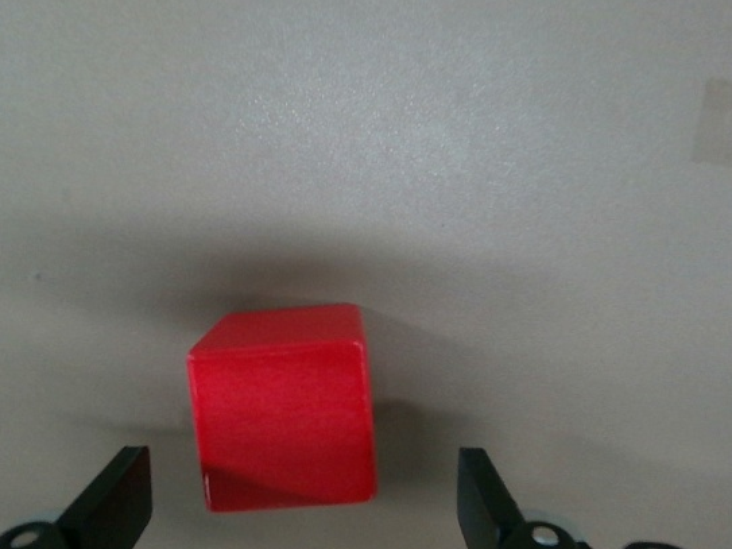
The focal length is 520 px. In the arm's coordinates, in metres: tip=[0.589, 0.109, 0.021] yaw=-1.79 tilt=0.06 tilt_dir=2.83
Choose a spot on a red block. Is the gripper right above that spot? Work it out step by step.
Red block: at (278, 377)
Where the gripper would land: (305, 459)
Offset right in the image ≈ -0.004 m
Offset up in the image ≈ 0.038 m
Image right, in the arm's axes = (cos(yaw), sin(yaw)) = (cos(-1.79), sin(-1.79)) = (-0.217, -0.976)
Image up, in the arm's axes = (-sin(yaw), cos(yaw)) = (0.976, -0.217)
Move = offset right * image right + offset up * image up = -0.004 * (-0.217, -0.976) + 0.038 * (0.976, -0.217) = (0.038, -0.004) m
Goal = tip + move = (0.589, 0.109) + (0.038, -0.004) = (0.627, 0.105) m
Length of the move = sqrt(0.038^2 + (-0.004)^2) = 0.038 m
Lined up (within 0.02 m)? 0.038 >= 0.02, so no
